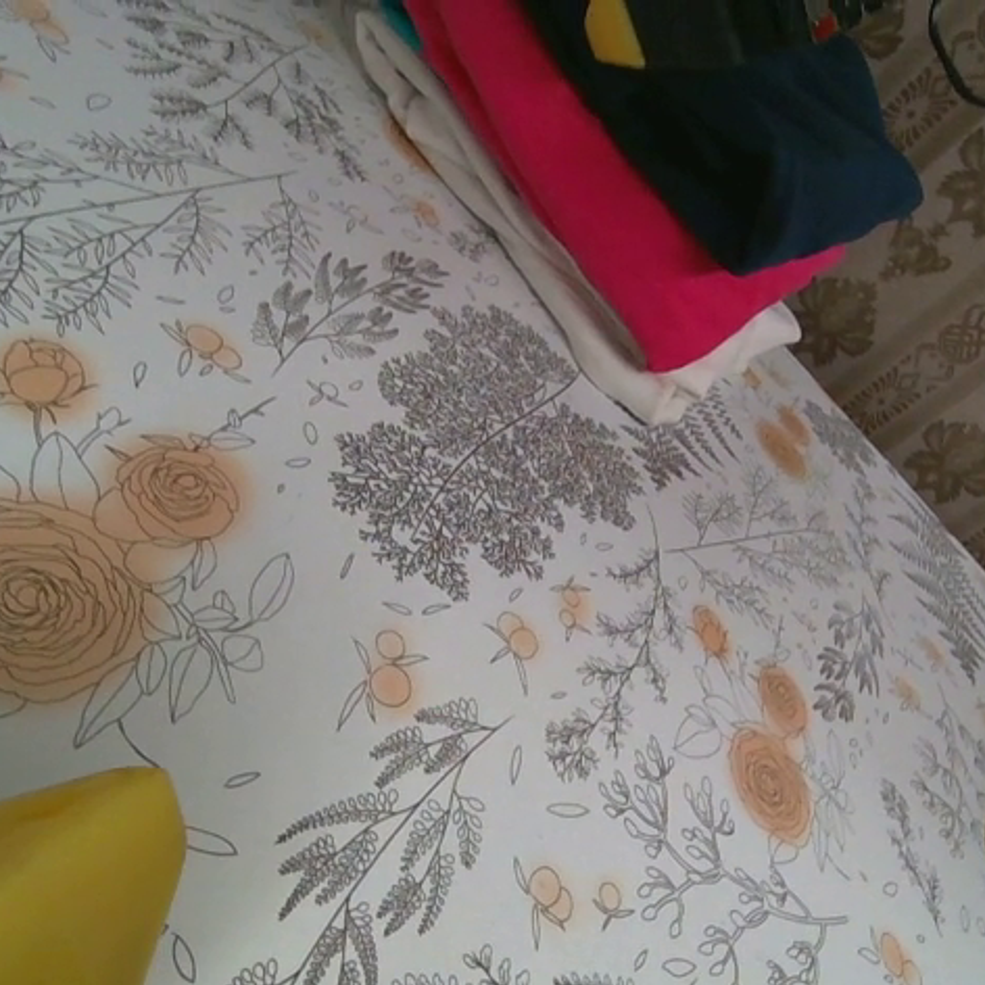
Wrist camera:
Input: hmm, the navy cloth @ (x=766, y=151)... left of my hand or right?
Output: Easy: right.
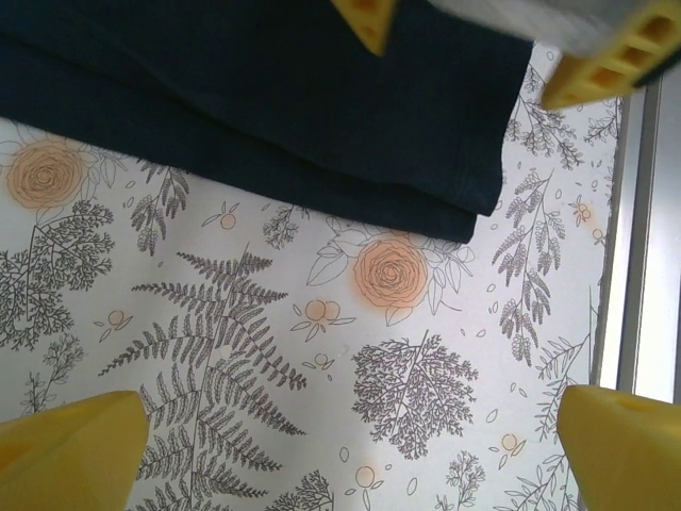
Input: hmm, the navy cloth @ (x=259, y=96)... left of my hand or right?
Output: Easy: left.
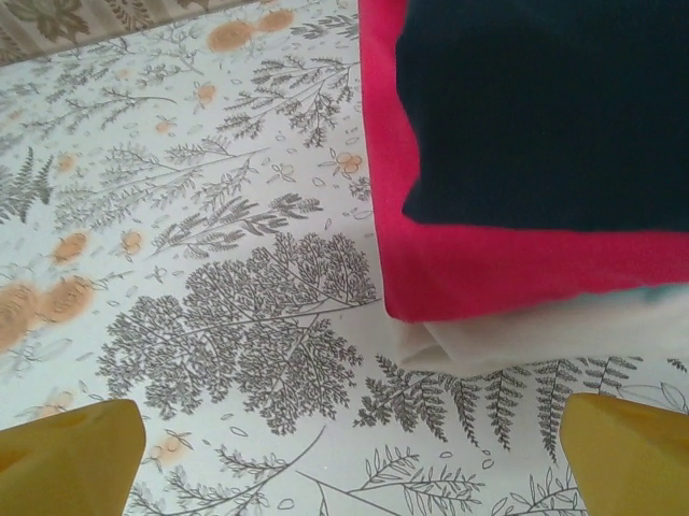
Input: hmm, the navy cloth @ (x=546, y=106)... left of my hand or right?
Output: Easy: right.
